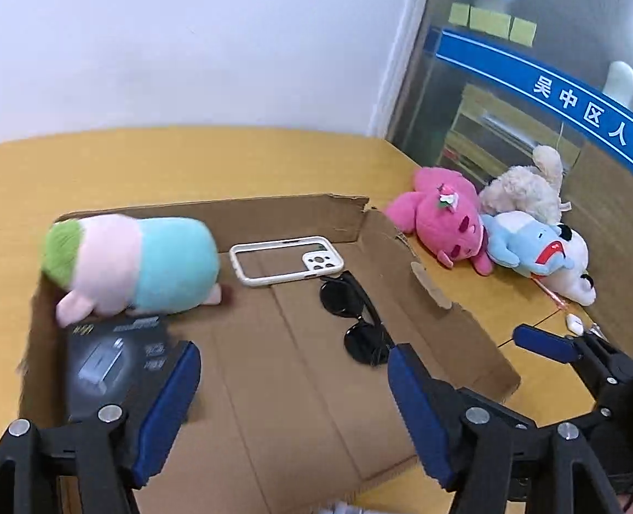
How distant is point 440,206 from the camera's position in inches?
20.59

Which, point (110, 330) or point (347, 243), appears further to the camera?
point (347, 243)

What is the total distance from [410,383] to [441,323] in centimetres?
32.6

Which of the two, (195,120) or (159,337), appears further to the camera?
(195,120)

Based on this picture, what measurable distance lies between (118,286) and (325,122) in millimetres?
856

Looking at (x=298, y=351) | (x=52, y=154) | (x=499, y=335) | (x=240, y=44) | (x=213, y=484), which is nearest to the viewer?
(x=213, y=484)

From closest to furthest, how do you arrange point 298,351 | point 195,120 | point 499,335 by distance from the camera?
point 298,351
point 499,335
point 195,120

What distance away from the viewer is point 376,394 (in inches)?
13.11

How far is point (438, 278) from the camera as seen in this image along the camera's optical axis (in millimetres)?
537

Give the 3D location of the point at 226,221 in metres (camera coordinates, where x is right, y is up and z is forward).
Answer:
(-0.115, 0.045, 0.421)

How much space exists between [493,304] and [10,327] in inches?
27.56

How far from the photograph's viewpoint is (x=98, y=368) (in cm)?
22.4

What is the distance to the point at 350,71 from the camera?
88.3 cm

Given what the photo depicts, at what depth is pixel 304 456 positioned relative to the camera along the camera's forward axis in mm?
264

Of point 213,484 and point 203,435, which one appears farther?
point 203,435

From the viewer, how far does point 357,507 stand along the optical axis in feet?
0.79

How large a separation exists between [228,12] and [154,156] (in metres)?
0.40

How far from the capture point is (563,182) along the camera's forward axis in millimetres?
634

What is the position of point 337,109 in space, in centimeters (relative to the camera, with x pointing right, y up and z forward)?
(6.9, 44.8, 95.4)

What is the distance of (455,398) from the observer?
83 millimetres

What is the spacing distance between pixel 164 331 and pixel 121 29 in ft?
2.37

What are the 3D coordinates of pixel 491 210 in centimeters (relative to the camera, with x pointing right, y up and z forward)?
(39.6, 10.3, 68.0)

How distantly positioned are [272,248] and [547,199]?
0.57 metres
